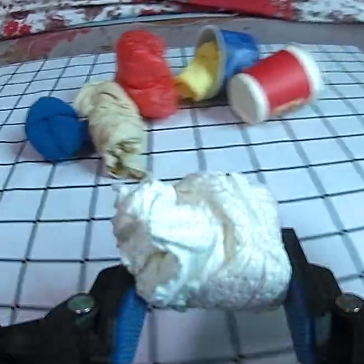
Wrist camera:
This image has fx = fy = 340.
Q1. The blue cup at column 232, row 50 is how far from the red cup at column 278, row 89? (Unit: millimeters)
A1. 66mm

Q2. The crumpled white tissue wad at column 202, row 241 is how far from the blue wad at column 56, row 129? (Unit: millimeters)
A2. 234mm

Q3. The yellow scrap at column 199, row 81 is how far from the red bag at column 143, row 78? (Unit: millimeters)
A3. 60mm

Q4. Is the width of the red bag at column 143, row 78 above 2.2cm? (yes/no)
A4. yes

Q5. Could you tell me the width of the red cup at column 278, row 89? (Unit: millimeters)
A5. 59mm

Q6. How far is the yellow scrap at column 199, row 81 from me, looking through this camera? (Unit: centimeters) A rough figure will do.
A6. 35cm

